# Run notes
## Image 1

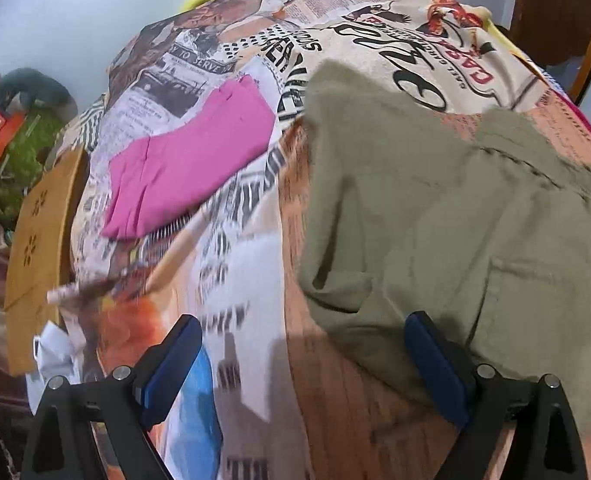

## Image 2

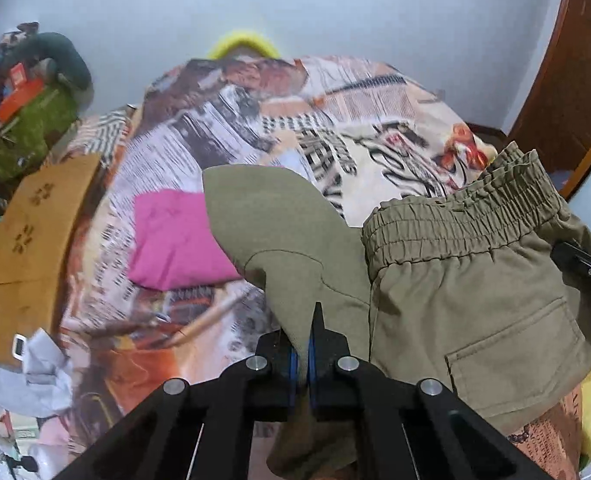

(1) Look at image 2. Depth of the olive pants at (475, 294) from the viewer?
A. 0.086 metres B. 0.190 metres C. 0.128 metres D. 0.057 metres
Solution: C.
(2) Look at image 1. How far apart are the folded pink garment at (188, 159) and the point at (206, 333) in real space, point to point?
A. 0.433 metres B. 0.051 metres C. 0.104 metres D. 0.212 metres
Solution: D.
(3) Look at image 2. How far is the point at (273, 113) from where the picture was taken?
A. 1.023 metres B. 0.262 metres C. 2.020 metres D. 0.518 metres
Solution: D.
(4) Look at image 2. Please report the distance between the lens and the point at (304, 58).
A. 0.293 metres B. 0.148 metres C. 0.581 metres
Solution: C.
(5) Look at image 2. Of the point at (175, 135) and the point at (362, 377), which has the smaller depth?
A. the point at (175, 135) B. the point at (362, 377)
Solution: B.
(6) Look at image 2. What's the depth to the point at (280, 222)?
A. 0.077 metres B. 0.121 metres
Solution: B.
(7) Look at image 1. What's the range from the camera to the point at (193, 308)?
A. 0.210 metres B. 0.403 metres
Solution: A.
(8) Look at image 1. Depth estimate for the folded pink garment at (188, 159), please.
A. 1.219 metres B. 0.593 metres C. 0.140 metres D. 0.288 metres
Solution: D.
